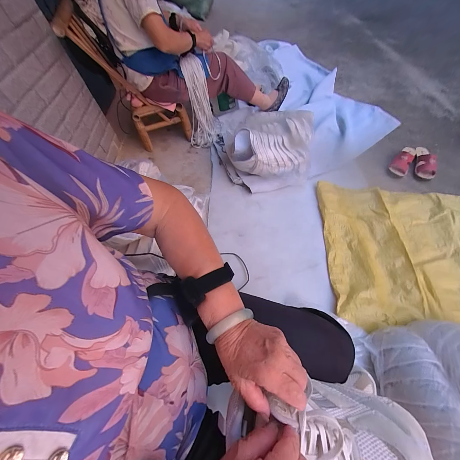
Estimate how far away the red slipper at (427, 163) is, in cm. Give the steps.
Edges: (425, 147), (425, 180)
True size across the line of sight ≈ 16.8 cm
Apparent size = 180 - 147 = 33 px
Focal length ≈ 220 px
Distance from the camera = focal length * true size / apparent size = 220 * 16.8 / 33 = 112.0 cm
